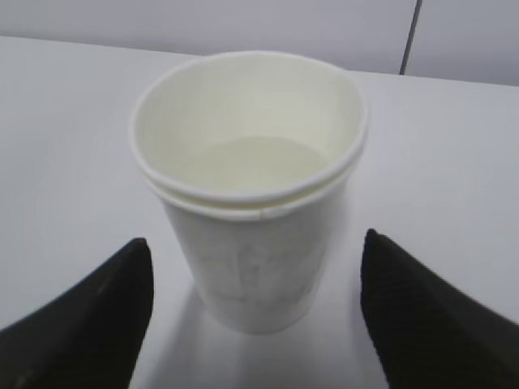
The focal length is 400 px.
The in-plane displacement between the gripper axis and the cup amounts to 1 cm left and 2 cm up.
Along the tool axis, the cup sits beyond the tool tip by 5 cm.
